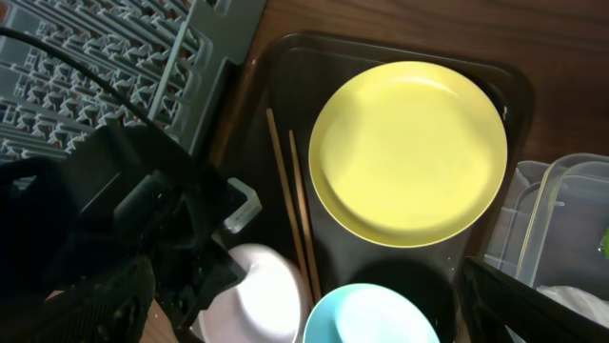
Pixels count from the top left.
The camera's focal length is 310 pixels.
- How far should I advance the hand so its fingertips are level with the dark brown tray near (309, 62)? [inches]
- Estimated 12.9 inches.
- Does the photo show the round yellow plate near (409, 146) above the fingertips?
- Yes.
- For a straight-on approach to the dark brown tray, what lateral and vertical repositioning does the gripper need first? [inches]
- 0.3 inches right and 1.3 inches up to line up with the dark brown tray.
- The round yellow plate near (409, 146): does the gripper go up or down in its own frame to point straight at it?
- For pointing at the round yellow plate near (409, 146), the required vertical shift in the gripper frame is down.
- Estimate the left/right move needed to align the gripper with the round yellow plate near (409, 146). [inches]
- Roughly 4.3 inches right for the round yellow plate.
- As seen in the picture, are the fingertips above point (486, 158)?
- No.
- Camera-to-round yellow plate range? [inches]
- The depth is 12.5 inches.
